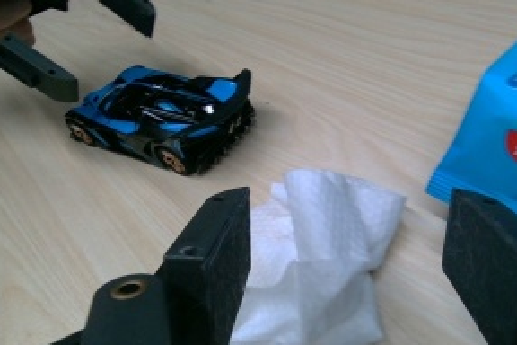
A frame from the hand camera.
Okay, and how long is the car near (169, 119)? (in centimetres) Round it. 12
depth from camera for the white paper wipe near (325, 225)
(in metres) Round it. 0.14
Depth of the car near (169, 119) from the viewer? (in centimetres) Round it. 23
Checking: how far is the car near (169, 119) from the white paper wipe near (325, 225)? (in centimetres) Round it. 13
